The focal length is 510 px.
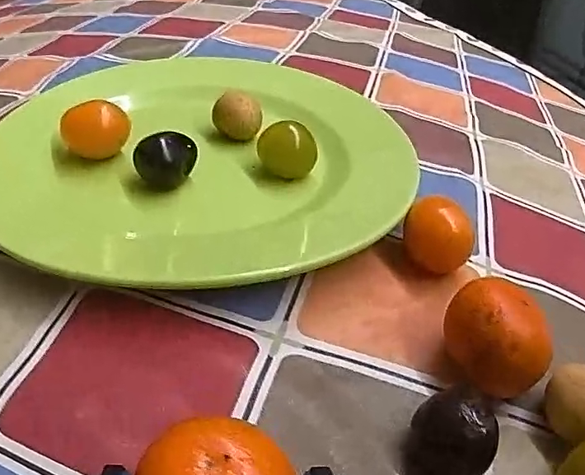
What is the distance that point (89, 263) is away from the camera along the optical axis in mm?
164

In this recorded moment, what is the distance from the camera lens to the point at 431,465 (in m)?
0.130

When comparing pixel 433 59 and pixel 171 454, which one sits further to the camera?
pixel 433 59

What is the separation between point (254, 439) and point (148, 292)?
8.9 cm

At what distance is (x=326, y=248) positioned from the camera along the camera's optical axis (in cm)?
18.2

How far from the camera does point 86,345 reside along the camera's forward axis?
0.159m

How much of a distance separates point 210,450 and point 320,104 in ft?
0.760

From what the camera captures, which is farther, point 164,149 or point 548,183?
point 548,183

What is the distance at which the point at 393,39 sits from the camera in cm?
49.7

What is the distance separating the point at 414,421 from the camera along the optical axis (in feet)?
0.461

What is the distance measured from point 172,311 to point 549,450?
14.3 centimetres

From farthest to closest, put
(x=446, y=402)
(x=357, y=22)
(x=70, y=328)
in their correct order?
(x=357, y=22)
(x=70, y=328)
(x=446, y=402)

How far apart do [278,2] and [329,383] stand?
0.536m

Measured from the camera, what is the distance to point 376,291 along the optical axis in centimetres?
19.5

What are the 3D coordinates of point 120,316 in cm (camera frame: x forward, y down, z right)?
(17.1, 2.7, -6.1)

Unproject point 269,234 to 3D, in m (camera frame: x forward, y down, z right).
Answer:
(0.194, -0.001, -0.009)

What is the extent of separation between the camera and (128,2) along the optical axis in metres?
0.560

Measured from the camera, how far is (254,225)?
211mm

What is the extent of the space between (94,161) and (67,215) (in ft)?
0.169

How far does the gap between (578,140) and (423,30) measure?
0.837ft

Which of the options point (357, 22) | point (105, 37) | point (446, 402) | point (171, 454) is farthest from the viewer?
point (357, 22)

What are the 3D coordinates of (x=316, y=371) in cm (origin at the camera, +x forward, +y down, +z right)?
(16.2, 4.4, 0.8)

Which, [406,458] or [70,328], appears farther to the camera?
[70,328]
